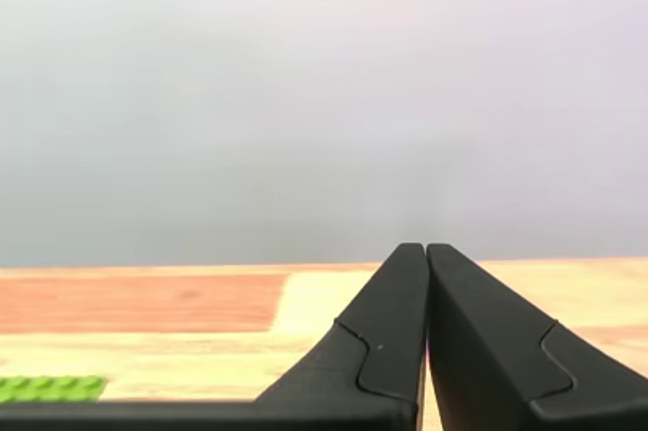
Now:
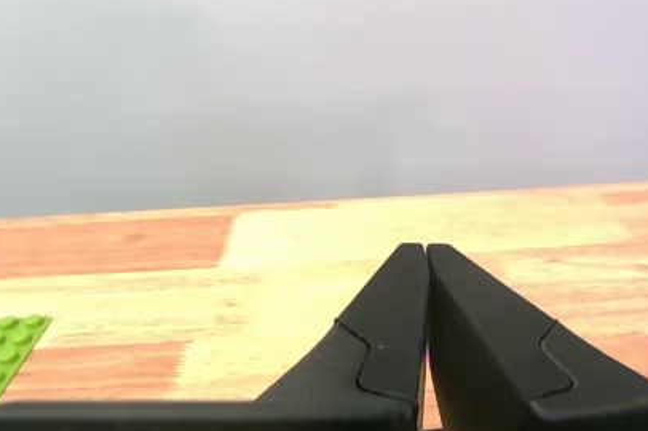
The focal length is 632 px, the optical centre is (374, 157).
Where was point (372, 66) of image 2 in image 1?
[424, 112]
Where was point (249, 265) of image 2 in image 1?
[299, 332]
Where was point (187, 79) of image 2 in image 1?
[242, 120]
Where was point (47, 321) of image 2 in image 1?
[103, 382]
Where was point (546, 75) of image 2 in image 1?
[601, 125]
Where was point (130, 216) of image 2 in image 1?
[184, 271]
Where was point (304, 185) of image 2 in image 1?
[352, 228]
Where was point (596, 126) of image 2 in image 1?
out of view
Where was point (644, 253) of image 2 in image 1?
out of view
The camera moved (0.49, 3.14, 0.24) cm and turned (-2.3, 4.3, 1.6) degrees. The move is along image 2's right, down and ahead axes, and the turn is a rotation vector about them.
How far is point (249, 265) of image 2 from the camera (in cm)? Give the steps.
In image 1: (299, 332)
Lens distortion: small
With the camera's turn undone = (299, 332) rotated by (2.3, -4.3, -1.6) degrees = (256, 309)
Parallax in y = 309 - 265 = 44 px
Pixels from centre = 309 - 157 = 152 px
Depth = (focal length · move down - pixels from centre · move ahead) / parallax = (632 · 3.14 - 152 · 0.24) / 44 = (1984.48 - 36.48) / 44 = 1948 / 44 = 44.3 cm
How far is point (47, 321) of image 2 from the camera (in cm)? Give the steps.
In image 1: (103, 382)
Lens distortion: small
With the camera's turn undone = (103, 382) rotated by (2.3, -4.3, -1.6) degrees = (55, 369)
Parallax in y = 369 - 321 = 48 px
Pixels from centre = 369 - 157 = 212 px
Depth = (focal length · move down - pixels from centre · move ahead) / parallax = (632 · 3.14 - 212 · 0.24) / 48 = (1984.48 - 50.88) / 48 = 1933.6 / 48 = 40.3 cm
